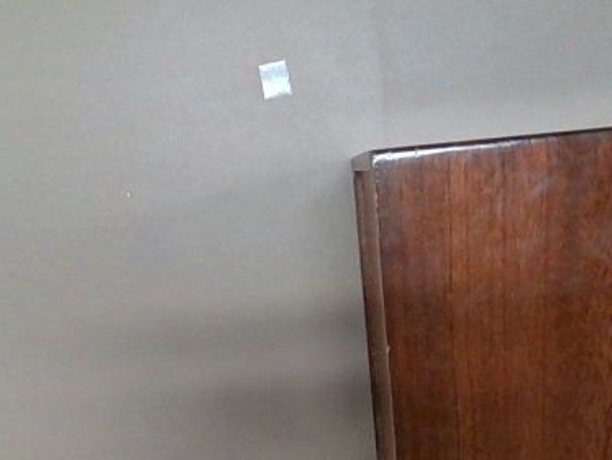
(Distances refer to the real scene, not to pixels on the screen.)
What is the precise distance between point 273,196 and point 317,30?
14.8cm

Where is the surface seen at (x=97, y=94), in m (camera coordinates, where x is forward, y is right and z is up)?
(0.560, -0.186, 0.121)

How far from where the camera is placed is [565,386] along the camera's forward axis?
14.39 inches

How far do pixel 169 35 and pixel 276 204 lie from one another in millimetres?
175

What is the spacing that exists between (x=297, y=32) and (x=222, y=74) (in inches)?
2.96

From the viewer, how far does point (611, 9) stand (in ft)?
1.81

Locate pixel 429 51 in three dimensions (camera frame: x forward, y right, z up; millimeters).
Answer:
(556, 105, 153)

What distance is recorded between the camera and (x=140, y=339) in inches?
22.78

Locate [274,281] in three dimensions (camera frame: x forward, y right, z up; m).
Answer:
(0.573, -0.029, -0.047)

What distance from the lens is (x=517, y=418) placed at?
1.204 ft

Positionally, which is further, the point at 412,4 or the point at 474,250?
the point at 412,4

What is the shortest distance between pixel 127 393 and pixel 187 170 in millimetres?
216

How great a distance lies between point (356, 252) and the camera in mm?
571

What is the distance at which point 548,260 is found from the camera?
359mm

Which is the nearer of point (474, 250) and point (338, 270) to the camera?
point (474, 250)

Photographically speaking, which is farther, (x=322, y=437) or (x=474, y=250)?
(x=322, y=437)

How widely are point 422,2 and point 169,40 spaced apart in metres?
0.22

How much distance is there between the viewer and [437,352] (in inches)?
14.31

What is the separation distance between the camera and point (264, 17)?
0.55 meters

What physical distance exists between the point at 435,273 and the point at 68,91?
0.38m

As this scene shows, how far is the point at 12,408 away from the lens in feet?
1.92
